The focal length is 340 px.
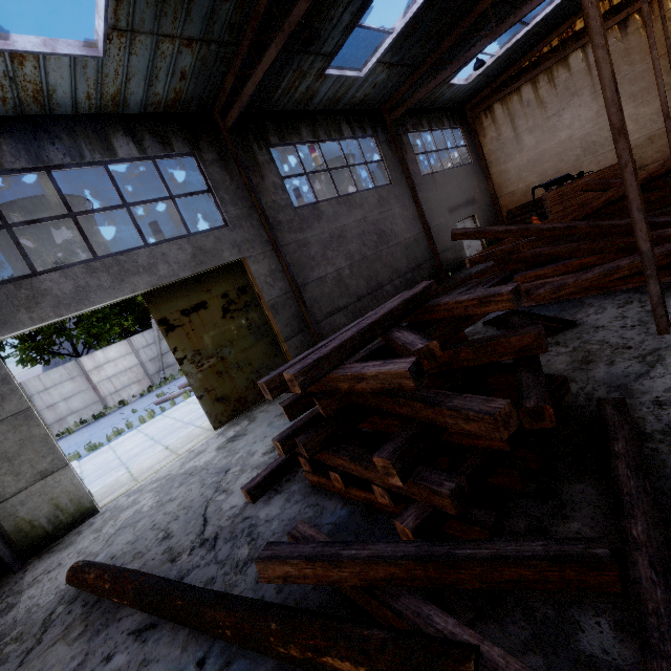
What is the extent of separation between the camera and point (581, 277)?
6.91 meters

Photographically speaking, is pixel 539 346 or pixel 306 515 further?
pixel 306 515

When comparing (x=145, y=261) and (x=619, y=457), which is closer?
(x=619, y=457)

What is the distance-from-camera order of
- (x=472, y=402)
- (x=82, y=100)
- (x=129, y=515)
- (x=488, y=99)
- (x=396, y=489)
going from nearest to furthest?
(x=472, y=402), (x=396, y=489), (x=129, y=515), (x=82, y=100), (x=488, y=99)

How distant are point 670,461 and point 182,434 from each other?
10.5 meters

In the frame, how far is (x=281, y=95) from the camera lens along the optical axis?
10.2 m

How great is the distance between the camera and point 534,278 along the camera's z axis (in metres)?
8.34

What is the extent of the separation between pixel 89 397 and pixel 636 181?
1007 inches

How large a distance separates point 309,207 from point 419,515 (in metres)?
10.3

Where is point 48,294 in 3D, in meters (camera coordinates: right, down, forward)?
(-5.78, -0.83, 6.76)

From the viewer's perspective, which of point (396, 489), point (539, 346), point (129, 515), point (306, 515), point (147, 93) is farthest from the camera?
point (147, 93)

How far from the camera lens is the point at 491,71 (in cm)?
1627

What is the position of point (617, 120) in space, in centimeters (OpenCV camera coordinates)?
(347, -266, 414)

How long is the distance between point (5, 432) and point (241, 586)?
575 cm

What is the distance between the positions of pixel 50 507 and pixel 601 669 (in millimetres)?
8428

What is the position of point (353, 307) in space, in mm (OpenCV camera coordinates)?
(657, -994, 12008)

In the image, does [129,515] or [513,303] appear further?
[129,515]

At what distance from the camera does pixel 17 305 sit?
645cm

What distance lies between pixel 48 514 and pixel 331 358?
6.80 meters

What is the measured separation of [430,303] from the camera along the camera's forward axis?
4719 millimetres

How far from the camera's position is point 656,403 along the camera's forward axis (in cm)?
361

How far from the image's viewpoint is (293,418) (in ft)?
14.0

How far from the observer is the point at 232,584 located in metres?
3.65
